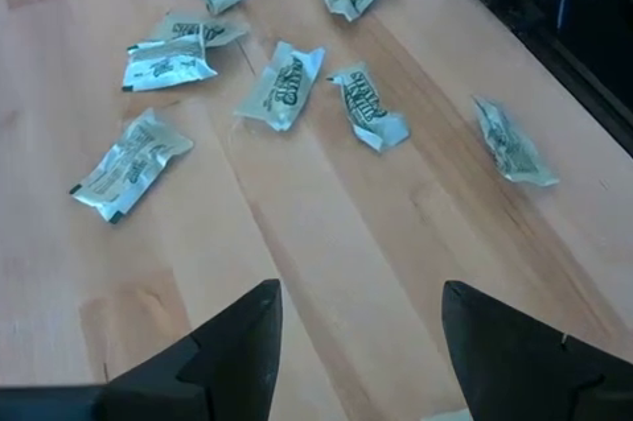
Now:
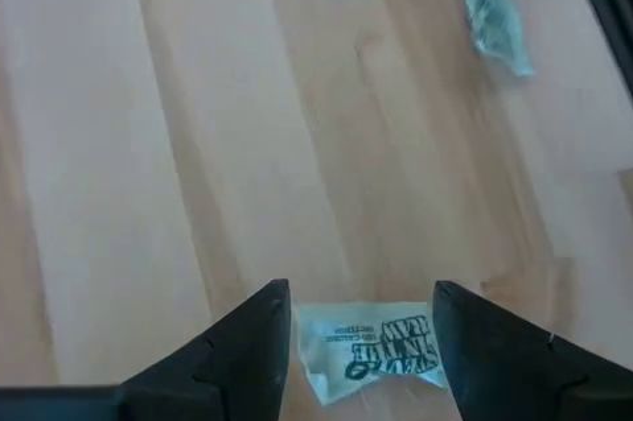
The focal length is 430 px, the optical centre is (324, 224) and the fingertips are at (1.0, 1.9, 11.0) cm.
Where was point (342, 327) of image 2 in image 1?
out of view
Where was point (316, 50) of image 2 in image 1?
[382, 208]
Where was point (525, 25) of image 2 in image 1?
[539, 146]
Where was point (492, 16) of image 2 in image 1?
[510, 147]
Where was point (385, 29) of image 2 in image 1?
[429, 179]
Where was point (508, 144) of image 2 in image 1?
[555, 244]
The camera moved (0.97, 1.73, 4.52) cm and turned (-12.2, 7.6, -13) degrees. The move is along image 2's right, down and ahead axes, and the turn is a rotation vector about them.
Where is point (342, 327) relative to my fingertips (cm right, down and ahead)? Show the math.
Match in image 1: out of view, so can't triangulate
Depth ≈ 13.1 cm
Right of the camera = (x - centre x) · depth / focal length = (342 - 324) · 13.1 / 430 = 0.5 cm
Down from the camera = (y - centre y) · depth / focal length = (327 - 224) · 13.1 / 430 = 3.1 cm
Offset = (right, down, depth) - fingertips = (0.5, 3.1, 13.1) - (1.0, 1.9, 11.0) = (-0.5, 1.2, 2.1) cm
Between the fingers? no
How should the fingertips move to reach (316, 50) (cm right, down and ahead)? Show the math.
Match in image 1: (382, 208)
Lens distortion: small
With the camera's turn undone = (382, 208) rotated by (12.2, -7.6, 13) degrees = (338, 123)
Parallax in y = 123 - 50 = 73 px
Pixels from centre = 123 - 224 = -101 px
Depth = (focal length · move down - pixels from centre · move ahead) / parallax = (430 · 1.73 - (-101) · 4.52) / 73 = (743.9 - (-456.52)) / 73 = 1200.42 / 73 = 16.4 cm
Right of the camera = (x - centre x) · depth / focal length = (316 - 324) · 16.4 / 430 = -0.3 cm
Down from the camera = (y - centre y) · depth / focal length = (50 - 224) · 16.4 / 430 = -6.6 cm
Offset = (right, down, depth) - fingertips = (-0.3, -6.6, 16.4) - (1.0, 1.9, 11.0) = (-1.3, -8.5, 5.4) cm
Between the fingers? no
